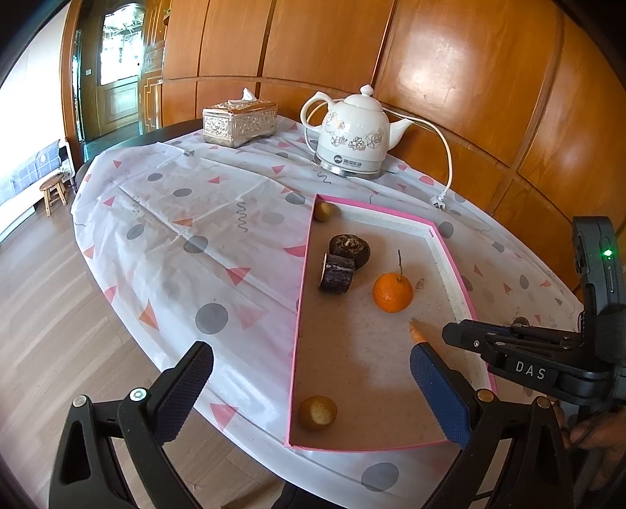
point <465, 294> depth (from camera) - 9 inches.
point <287, 135> camera depth - 23 inches.
point <222, 115> vs point <358, 446> closest - Point <358, 446>.
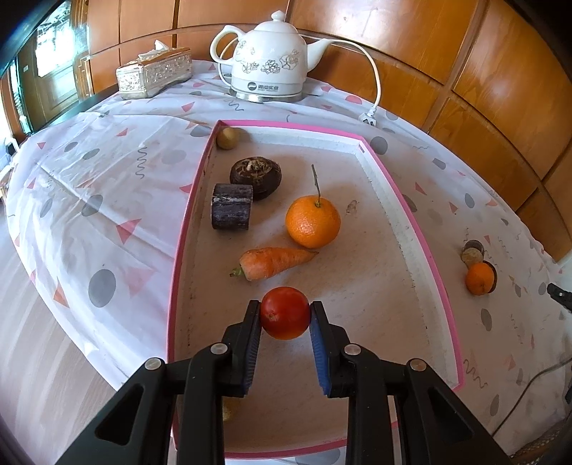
point <338, 157> depth (from camera) - 10 inches.
point <343, 165> camera depth - 10 inches.
point <139, 165> vs point <200, 340> closest - Point <200, 340>.
